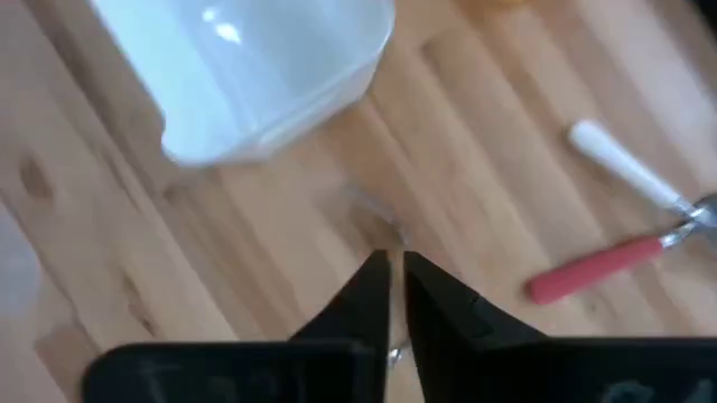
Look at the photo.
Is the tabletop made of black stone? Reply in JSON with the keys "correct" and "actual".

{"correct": false, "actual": "The tabletop is light brown wood."}

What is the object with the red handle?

It is a utensil with a metal end.

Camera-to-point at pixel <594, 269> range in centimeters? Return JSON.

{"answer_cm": 25.7}

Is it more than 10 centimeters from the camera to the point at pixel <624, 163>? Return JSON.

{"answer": true}

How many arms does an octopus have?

Eight arms

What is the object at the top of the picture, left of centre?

It is a white, glossy plastic-looking container.

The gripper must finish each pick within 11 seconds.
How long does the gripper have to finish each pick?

11 seconds

